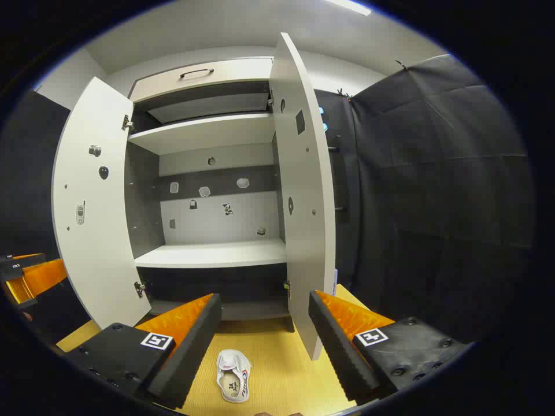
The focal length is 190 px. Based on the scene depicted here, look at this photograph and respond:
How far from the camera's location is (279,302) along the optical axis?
0.508m

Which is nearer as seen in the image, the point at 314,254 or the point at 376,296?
the point at 314,254

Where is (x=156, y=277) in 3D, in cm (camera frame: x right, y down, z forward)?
(-43.8, 29.0, 52.8)

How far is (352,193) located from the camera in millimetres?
1041

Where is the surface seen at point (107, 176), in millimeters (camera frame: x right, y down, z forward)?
(-434, -99, 317)

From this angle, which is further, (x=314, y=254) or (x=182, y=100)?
(x=182, y=100)

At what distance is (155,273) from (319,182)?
654mm

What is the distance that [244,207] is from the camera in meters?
0.718

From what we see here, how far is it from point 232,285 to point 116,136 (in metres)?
0.712

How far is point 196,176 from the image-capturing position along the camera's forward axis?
2.262 ft

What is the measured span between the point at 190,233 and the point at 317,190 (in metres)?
0.630

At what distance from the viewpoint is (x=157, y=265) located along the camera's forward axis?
1.334 feet

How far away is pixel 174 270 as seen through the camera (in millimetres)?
681

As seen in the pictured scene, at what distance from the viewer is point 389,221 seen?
2.894 feet

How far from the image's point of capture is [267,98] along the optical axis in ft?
1.986

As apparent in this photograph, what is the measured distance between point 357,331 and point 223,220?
0.688 metres

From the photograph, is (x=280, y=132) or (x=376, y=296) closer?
(x=280, y=132)

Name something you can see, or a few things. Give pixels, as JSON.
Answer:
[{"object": "drawer", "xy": [202, 72]}]
